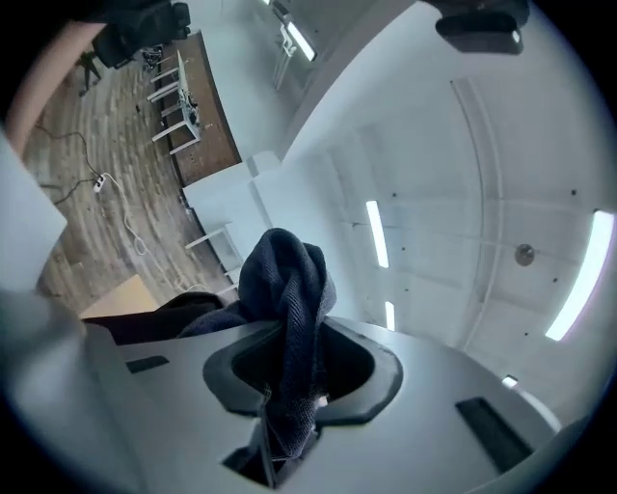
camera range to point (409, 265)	257.2 cm.
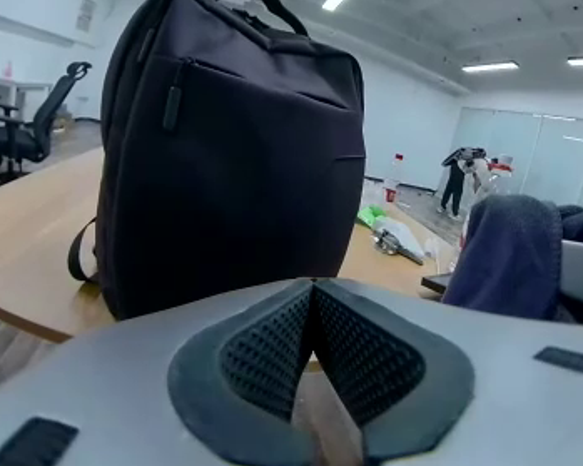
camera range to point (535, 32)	222.6 cm.
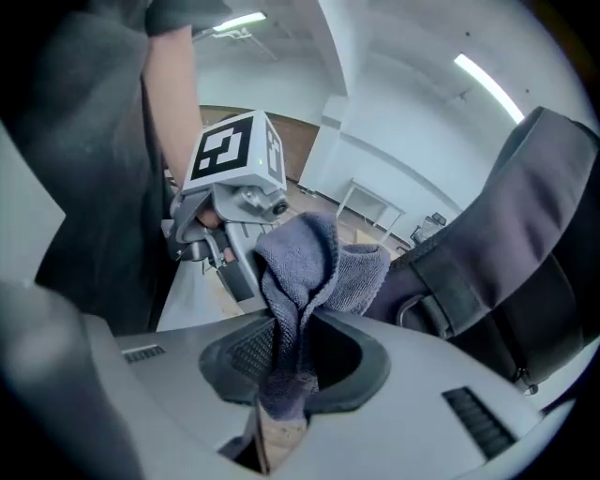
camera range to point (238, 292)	10.0 cm.
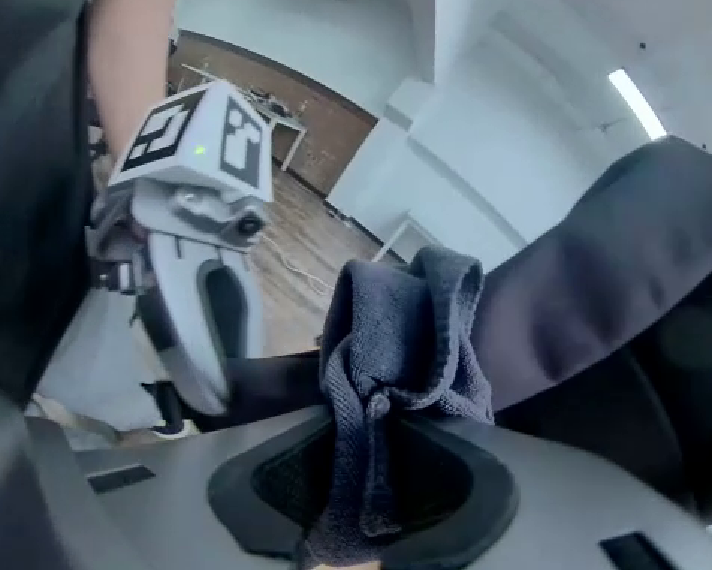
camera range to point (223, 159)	11.1 cm.
